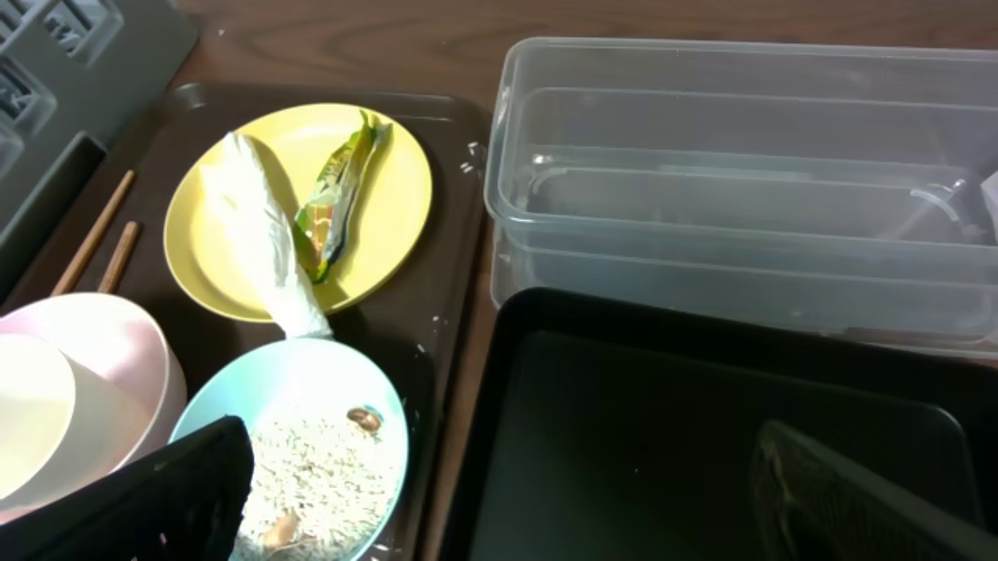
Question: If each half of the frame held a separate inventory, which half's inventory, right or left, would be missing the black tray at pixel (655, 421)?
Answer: left

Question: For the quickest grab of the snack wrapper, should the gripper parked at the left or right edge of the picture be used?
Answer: left

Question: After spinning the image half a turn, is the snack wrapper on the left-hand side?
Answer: no

